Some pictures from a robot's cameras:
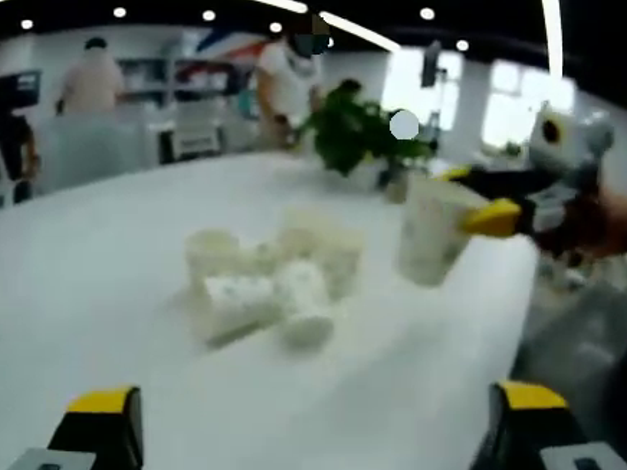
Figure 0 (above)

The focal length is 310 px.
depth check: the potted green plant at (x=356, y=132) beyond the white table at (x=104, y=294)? Yes.
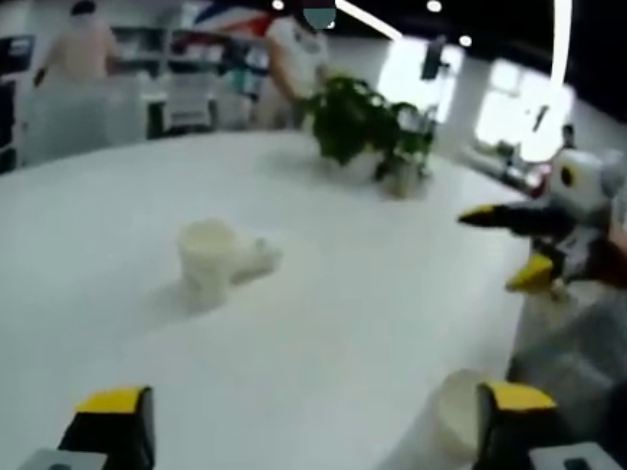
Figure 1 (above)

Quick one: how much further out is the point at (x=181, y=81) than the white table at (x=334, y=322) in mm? Compared with the white table at (x=334, y=322), the point at (x=181, y=81) is farther from the lens by 2028mm.
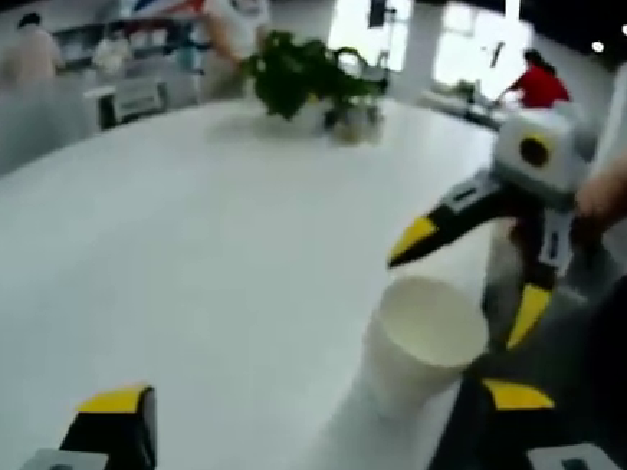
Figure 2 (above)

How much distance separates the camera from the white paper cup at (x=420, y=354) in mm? From the lens, the white paper cup at (x=420, y=354) is about 151mm away.
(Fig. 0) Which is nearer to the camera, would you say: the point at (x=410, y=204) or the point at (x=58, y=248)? Looking at the point at (x=410, y=204) and the point at (x=58, y=248), the camera sits closer to the point at (x=410, y=204).
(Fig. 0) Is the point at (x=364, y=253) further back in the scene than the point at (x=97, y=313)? Yes.
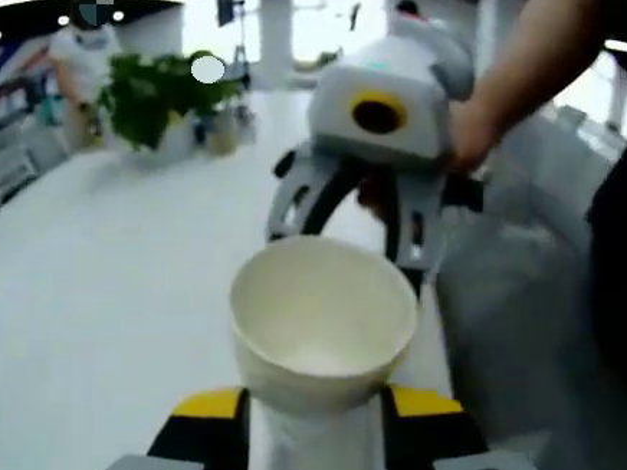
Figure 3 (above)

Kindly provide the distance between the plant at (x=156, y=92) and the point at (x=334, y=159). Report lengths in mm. The vector from the plant at (x=156, y=92) to the point at (x=334, y=159) has a length of 576mm.
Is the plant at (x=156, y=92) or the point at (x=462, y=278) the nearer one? Weighing the plant at (x=156, y=92) against the point at (x=462, y=278) for camera distance, the nearer is the point at (x=462, y=278).
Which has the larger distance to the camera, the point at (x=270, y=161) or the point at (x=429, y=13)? Comparing the point at (x=429, y=13) and the point at (x=270, y=161), the more distant object is the point at (x=429, y=13).
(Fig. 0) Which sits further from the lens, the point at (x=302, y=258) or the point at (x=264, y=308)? Between the point at (x=264, y=308) and the point at (x=302, y=258), the greater distance from the camera belongs to the point at (x=302, y=258).
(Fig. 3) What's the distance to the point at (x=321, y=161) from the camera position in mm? The photo places the point at (x=321, y=161) at a depth of 182mm.
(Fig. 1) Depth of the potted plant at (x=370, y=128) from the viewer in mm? The depth of the potted plant at (x=370, y=128) is 785mm.
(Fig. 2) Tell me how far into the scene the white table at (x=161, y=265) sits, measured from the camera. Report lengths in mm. The estimated depth of the white table at (x=161, y=265) from the camera is 354mm.
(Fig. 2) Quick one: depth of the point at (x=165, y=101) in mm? The z-distance from the camera to the point at (x=165, y=101) is 2165mm.
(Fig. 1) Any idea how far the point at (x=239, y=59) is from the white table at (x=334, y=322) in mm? A straight line from the point at (x=239, y=59) to the white table at (x=334, y=322) would be 5715mm long.
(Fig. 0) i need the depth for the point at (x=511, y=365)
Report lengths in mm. The estimated depth of the point at (x=511, y=365) from the camera is 315mm.
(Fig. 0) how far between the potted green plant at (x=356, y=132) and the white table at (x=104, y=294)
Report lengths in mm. distance from the potted green plant at (x=356, y=132) to the white table at (x=104, y=294) is roughly 693mm
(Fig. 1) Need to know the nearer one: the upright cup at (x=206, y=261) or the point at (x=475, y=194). Comparing how far the upright cup at (x=206, y=261) and the point at (x=475, y=194) are from the camera, the nearer is the upright cup at (x=206, y=261).
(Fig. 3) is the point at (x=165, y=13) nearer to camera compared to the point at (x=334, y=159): No.
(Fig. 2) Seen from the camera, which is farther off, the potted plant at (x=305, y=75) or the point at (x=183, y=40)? Between the potted plant at (x=305, y=75) and the point at (x=183, y=40), the object deeper in the scene is the point at (x=183, y=40).
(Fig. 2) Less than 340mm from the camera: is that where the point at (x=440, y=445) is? Yes.
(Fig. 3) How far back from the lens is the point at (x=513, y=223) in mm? The z-distance from the camera to the point at (x=513, y=223) is 279mm.
